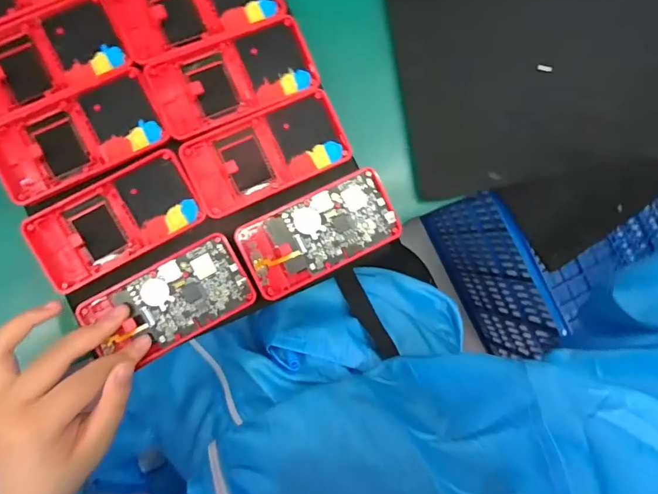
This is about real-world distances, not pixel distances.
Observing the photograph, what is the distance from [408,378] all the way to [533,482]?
0.392 feet

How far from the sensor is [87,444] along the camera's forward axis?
0.270m

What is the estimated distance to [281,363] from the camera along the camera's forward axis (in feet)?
1.310

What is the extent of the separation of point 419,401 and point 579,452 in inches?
4.24

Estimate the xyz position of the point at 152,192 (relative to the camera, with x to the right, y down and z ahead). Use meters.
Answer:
(-0.133, -0.042, 0.301)

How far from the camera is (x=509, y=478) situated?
0.224m

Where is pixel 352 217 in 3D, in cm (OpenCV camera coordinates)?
(1.9, -2.3, 32.1)

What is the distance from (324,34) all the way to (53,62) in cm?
21.1

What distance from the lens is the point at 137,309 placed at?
11.89 inches

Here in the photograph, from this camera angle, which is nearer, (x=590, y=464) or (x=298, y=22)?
(x=590, y=464)

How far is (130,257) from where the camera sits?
0.987 ft

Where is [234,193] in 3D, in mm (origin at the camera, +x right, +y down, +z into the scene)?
(-73, -42, 310)

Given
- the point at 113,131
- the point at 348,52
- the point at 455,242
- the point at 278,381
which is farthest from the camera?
the point at 455,242

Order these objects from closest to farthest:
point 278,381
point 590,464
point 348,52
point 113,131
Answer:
point 590,464 → point 113,131 → point 348,52 → point 278,381

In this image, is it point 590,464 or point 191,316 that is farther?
point 191,316

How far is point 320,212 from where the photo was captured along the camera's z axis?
318mm

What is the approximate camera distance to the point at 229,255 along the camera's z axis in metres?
0.310

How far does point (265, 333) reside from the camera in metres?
0.429

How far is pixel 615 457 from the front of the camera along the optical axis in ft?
0.679

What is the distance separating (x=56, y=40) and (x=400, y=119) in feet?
0.921

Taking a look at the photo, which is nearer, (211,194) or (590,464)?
(590,464)

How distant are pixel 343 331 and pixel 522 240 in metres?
0.478

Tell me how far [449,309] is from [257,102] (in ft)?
1.211
